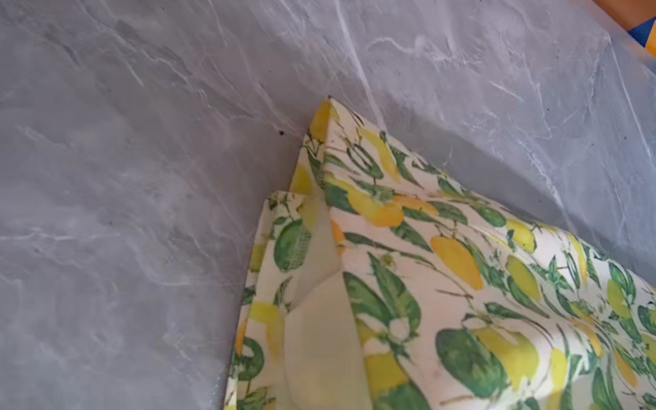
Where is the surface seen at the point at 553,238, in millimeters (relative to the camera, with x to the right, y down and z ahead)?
(140, 20, 250)

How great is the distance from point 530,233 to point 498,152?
6.4 cm

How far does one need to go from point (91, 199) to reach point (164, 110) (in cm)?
4.8

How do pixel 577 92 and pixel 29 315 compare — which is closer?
pixel 29 315

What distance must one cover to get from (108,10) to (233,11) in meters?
0.053

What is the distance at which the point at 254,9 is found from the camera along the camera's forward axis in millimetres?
235

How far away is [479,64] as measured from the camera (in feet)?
0.935

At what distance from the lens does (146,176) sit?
0.206 m

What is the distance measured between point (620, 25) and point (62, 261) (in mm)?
455

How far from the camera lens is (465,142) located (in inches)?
10.71

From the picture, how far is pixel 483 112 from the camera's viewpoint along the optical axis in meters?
0.281

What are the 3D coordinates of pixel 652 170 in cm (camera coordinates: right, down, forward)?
(28.1, -2.9, 34.2)

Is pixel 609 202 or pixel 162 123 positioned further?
pixel 609 202

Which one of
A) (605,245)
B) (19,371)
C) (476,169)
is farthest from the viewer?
(605,245)

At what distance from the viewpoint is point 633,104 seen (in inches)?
13.46

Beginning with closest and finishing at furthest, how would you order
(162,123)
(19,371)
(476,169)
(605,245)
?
(19,371) < (162,123) < (476,169) < (605,245)

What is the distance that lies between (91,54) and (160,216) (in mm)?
68

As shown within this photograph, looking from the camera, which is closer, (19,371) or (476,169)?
(19,371)

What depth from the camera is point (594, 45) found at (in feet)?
1.088

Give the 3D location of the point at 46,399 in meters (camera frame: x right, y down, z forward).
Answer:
(-0.110, 0.073, 0.181)

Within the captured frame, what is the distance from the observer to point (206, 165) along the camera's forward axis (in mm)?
215

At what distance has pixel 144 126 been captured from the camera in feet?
0.685

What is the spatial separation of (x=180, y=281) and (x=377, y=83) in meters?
0.146
